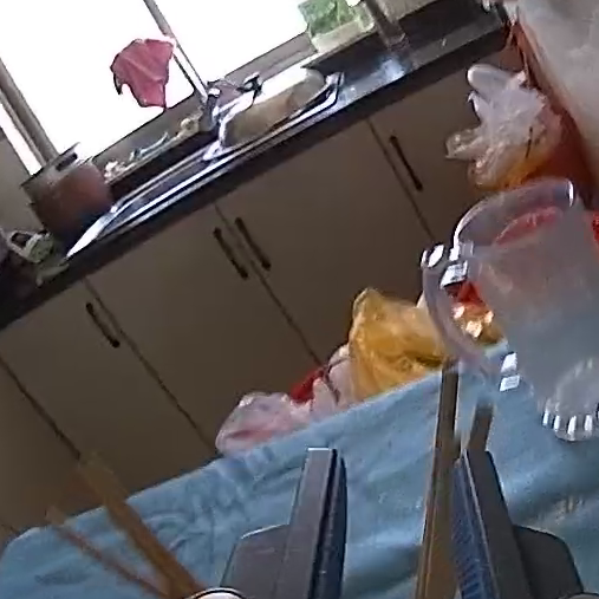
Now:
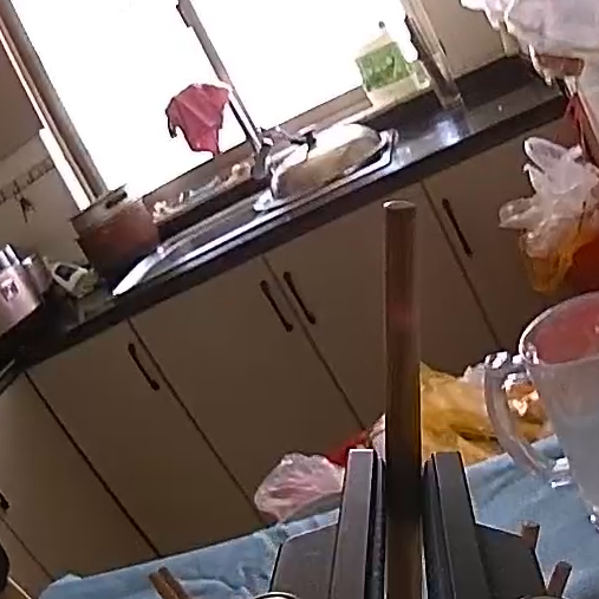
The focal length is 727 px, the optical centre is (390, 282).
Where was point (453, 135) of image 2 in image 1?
[397, 71]
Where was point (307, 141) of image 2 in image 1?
[253, 87]
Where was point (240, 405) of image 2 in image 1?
[201, 357]
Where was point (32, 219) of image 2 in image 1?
out of view
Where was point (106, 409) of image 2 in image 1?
[69, 371]
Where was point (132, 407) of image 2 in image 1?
[94, 366]
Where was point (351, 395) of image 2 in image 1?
[307, 334]
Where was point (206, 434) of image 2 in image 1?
[169, 388]
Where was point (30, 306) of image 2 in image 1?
out of view
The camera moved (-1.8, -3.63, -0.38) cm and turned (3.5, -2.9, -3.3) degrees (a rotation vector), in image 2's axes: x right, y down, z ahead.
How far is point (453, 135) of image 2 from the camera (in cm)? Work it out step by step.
Match in image 1: (397, 71)
Lens distortion: too large to triangulate
Estimated depth: about 149.1 cm
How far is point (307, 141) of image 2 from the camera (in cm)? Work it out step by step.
Match in image 1: (253, 87)
Lens distortion: too large to triangulate
Estimated depth: about 172.3 cm
